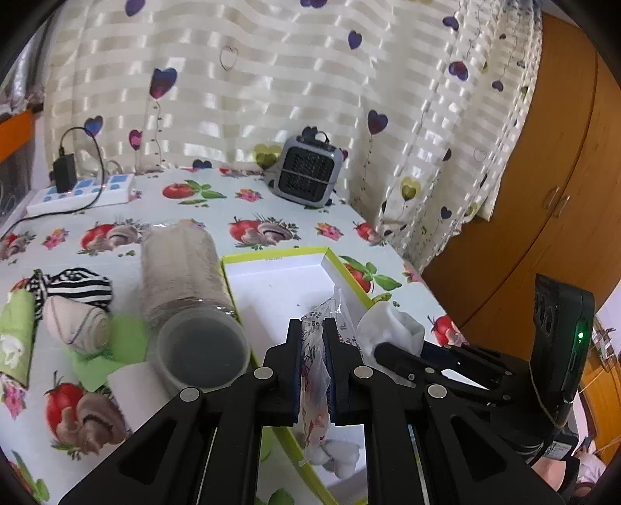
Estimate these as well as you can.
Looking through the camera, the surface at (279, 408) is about 0.065 m away.
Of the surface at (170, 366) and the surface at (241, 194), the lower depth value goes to the surface at (170, 366).
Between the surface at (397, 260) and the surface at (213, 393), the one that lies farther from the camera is the surface at (397, 260).
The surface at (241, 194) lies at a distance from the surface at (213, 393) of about 0.437 m.
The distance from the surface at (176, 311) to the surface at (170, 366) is 0.046 m.
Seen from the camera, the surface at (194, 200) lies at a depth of 0.386 m.
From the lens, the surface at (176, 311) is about 0.163 m away.
